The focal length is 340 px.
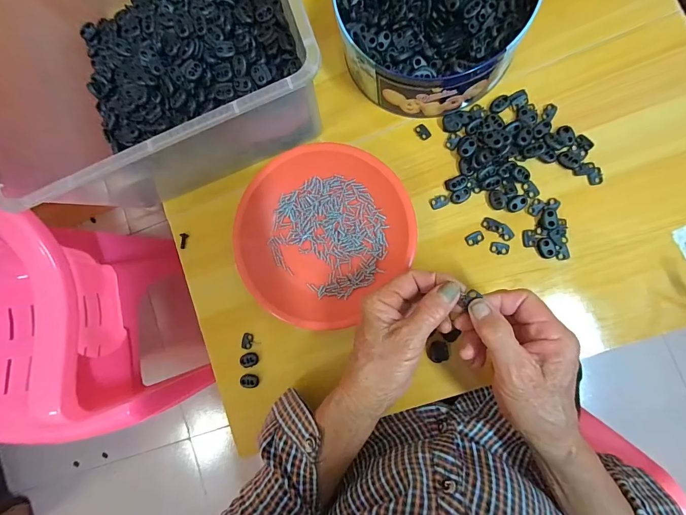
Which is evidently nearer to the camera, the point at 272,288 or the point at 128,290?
the point at 272,288

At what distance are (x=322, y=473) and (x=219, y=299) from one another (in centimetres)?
21.6

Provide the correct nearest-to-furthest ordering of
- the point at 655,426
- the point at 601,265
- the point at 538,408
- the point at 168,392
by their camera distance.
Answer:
the point at 538,408
the point at 601,265
the point at 168,392
the point at 655,426

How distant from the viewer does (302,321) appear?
0.37 metres

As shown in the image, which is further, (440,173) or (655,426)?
(655,426)

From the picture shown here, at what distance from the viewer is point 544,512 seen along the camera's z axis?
0.29m

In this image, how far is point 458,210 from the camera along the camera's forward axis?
36.4 cm

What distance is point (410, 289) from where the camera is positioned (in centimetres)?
28.9

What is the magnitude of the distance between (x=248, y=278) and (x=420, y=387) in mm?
224

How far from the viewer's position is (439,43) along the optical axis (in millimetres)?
354

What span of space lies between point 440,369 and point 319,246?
187 millimetres

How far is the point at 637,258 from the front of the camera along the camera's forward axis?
336 millimetres

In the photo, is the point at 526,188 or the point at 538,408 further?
the point at 526,188

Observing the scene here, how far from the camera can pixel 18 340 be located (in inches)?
26.62

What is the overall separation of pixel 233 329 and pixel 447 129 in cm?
33.1

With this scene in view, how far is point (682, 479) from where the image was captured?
810 mm

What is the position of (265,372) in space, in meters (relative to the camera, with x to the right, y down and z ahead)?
(-0.090, 0.132, 0.391)

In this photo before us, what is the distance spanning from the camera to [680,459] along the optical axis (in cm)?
80.6

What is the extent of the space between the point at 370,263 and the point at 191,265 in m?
0.22

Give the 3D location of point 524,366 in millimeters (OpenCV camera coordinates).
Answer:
(132, 79, 245)

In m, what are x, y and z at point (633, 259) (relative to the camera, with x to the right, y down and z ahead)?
(0.289, 0.002, 0.336)

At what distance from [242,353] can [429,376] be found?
212mm

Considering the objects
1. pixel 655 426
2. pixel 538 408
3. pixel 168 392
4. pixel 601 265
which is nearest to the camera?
pixel 538 408
